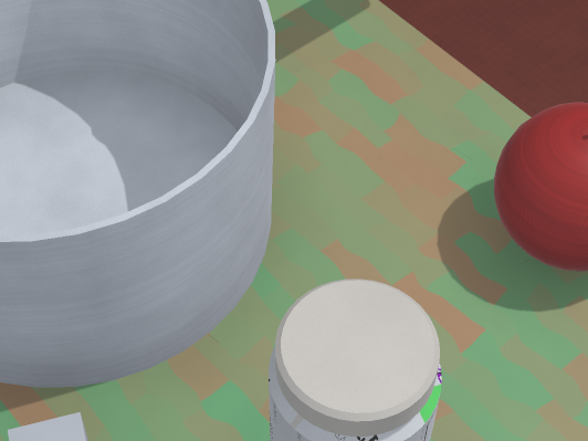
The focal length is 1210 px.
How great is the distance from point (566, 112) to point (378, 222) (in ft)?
0.352

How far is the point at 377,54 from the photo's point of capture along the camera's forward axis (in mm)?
663

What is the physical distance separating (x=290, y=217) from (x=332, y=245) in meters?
0.027

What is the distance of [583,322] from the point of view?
560 mm

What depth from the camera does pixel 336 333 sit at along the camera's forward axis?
0.415m

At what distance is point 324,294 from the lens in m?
0.424

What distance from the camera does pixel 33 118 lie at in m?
0.628

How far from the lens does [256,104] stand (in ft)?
1.594

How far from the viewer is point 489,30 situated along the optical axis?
187.4 cm

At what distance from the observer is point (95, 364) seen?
526 mm

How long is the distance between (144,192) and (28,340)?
0.120 metres

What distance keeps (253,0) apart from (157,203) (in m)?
0.122

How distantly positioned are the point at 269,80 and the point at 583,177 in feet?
0.474

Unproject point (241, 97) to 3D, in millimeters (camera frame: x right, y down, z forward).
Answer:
(-26, -61, 598)

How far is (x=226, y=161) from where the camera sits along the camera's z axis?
472 mm

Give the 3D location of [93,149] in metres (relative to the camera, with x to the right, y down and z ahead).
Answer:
(-0.102, -0.036, 0.616)

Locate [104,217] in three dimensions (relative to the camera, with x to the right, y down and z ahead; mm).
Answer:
(-93, -2, 590)
